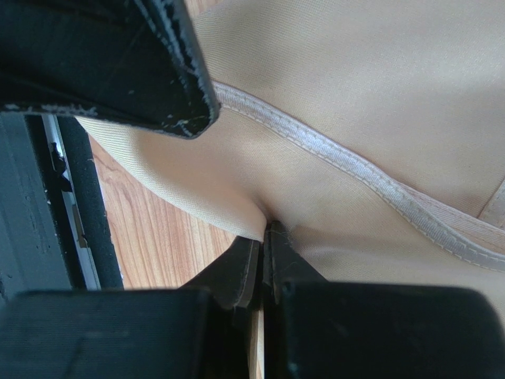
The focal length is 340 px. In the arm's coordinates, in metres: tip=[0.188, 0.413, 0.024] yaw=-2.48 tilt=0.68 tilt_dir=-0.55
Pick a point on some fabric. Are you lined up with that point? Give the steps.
Fabric: at (425, 85)
Where the gripper would land, going straight down: (260, 226)
Error right in the image ≈ 0.061 m
Error up in the image ≈ 0.059 m
Image right, in the arm's axes = (cos(yaw), sin(yaw)) = (cos(-2.48), sin(-2.48)) = (-0.789, -0.614)
Image up, in the arm's axes = (-sin(yaw), cos(yaw)) = (0.614, -0.789)
Move = error right × image right + error up × image up = 0.061 × (-0.789, -0.614) + 0.059 × (0.614, -0.789) = (-0.012, -0.084) m
New position = tip + move = (0.188, 0.413) + (-0.012, -0.084) = (0.176, 0.329) m
Length of the move = √((-0.012)² + (-0.084)²) = 0.085 m
Lined up (within 0.02 m)? 0.085 ≥ 0.02, so no
